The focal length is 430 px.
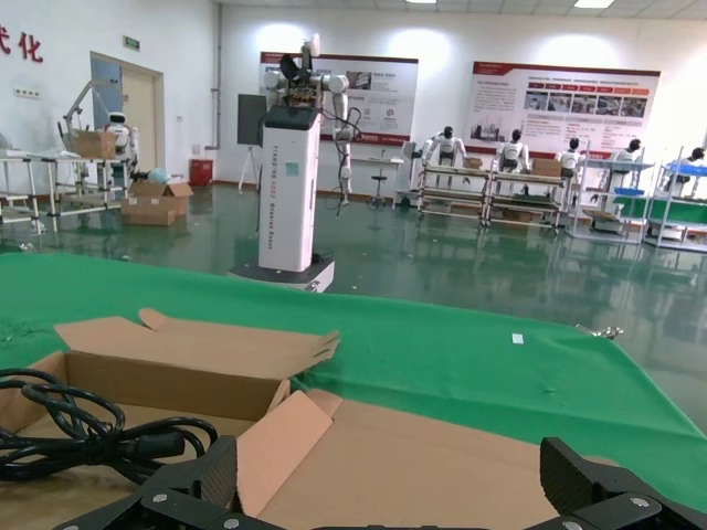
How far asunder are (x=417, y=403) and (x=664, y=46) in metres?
7.09

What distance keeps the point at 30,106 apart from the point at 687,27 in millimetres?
7854

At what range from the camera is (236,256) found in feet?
12.47

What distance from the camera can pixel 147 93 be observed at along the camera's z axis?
587.1 cm

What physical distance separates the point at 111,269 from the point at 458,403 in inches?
28.80

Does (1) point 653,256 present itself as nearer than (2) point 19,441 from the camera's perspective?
No

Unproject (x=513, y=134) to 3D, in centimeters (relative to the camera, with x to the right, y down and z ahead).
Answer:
(220.9, -187.7, 605.6)

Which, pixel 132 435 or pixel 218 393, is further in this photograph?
pixel 218 393

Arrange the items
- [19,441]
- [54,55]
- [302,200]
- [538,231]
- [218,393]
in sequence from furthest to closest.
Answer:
[538,231]
[54,55]
[302,200]
[218,393]
[19,441]

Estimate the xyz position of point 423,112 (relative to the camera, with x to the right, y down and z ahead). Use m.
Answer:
(0.986, -2.266, 6.289)

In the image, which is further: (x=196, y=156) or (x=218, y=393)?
(x=196, y=156)

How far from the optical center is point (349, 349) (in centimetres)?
62.8

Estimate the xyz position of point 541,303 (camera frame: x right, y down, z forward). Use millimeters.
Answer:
(1399, 267, 3247)

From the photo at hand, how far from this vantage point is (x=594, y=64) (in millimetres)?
5741

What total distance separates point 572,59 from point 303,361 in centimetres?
672.2

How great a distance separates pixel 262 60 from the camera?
256.89 inches

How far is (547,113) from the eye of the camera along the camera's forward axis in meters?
5.97

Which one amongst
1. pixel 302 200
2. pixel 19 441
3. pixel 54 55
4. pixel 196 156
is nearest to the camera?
pixel 19 441

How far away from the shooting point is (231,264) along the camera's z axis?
142.11 inches

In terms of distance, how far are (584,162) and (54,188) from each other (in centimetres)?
614.5

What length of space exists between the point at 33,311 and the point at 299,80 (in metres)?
2.16

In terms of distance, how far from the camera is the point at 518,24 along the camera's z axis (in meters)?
5.81

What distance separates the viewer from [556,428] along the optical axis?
479mm
